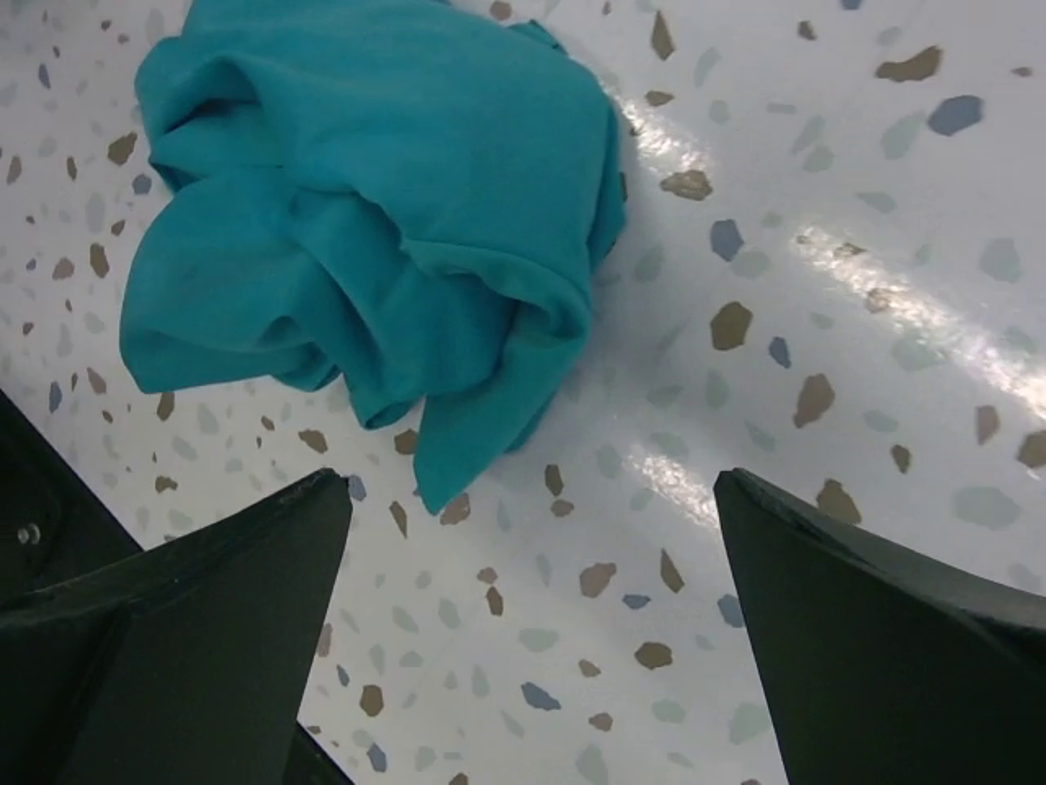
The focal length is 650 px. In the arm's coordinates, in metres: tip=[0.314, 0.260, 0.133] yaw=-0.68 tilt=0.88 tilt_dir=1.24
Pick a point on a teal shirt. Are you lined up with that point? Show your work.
Teal shirt: at (394, 216)
Spot straight below the gripper: (648, 428)
Offset right in the picture ≈ -0.048 m
Offset up in the picture ≈ 0.068 m
Picture right, in the arm's axes = (cos(yaw), sin(yaw)) = (cos(-0.68), sin(-0.68)) = (0.778, -0.629)
Picture up, in the arm's axes = (-sin(yaw), cos(yaw)) = (0.629, 0.778)
Move = offset right × picture right + offset up × picture up = -0.048 × (0.778, -0.629) + 0.068 × (0.629, 0.778) = (0.005, 0.083) m
Target = tip + move = (0.314, 0.260) + (0.005, 0.083) = (0.319, 0.343) m
Distance to move = √(0.005² + 0.083²) = 0.083 m
Lined up (within 0.02 m)? 0.083 ≥ 0.02, so no
